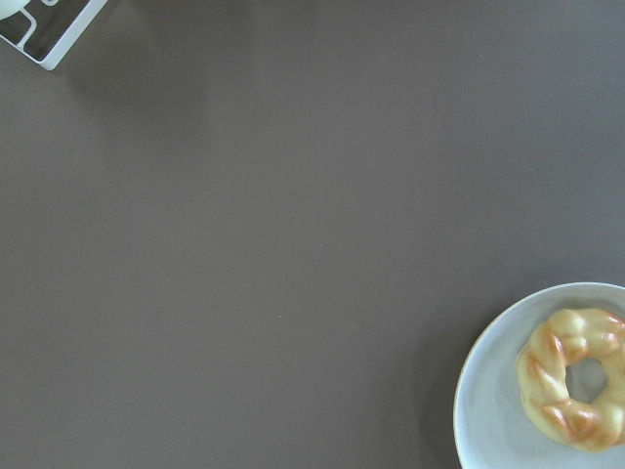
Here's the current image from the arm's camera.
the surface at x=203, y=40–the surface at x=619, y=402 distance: 0.419 meters
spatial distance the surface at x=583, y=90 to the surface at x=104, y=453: 0.477 meters
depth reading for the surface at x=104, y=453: 0.347 meters
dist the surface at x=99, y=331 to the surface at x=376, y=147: 0.263 meters
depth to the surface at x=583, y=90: 0.369 meters
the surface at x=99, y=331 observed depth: 0.354 meters
